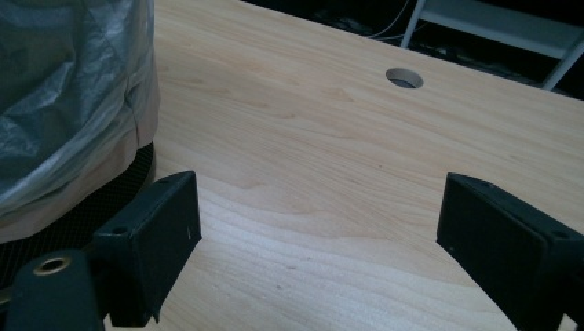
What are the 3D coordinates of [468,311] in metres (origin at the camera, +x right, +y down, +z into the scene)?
(0.118, 0.097, 0.197)

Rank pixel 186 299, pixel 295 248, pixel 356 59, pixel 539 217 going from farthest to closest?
pixel 356 59 → pixel 295 248 → pixel 186 299 → pixel 539 217

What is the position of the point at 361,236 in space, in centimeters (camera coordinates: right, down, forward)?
(5.3, 5.4, 22.7)

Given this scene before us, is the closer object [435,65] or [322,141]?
[322,141]

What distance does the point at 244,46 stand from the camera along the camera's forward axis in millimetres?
407

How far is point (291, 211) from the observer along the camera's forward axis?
236mm

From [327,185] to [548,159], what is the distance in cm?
24.3

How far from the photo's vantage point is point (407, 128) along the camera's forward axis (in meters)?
0.320

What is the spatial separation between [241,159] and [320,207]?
0.083 m

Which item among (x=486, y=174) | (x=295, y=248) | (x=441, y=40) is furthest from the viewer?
(x=441, y=40)

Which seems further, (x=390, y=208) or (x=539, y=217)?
(x=390, y=208)

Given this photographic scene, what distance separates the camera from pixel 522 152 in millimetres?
312

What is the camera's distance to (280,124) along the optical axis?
305 mm

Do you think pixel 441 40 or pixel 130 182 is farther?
pixel 441 40

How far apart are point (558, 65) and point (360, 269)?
1.819 meters

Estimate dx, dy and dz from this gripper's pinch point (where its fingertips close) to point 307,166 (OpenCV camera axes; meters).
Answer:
(0.006, -0.006, 0.158)

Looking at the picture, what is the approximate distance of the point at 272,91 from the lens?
13.50 inches

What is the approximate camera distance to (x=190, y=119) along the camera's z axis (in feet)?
0.978

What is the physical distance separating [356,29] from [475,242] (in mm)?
2101

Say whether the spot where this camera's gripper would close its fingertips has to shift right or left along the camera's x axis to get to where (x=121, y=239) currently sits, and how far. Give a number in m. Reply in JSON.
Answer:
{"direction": "left", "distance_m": 0.044}

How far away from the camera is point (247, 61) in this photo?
382 mm

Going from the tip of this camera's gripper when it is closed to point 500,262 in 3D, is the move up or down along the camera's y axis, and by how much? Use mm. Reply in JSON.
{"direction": "down", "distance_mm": 17}

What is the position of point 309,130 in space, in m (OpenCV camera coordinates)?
(0.018, -0.035, 0.304)

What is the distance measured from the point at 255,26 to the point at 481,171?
1.181ft

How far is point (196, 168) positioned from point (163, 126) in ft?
0.218

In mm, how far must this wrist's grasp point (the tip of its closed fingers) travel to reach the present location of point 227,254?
123

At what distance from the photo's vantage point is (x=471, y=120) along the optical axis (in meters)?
0.341
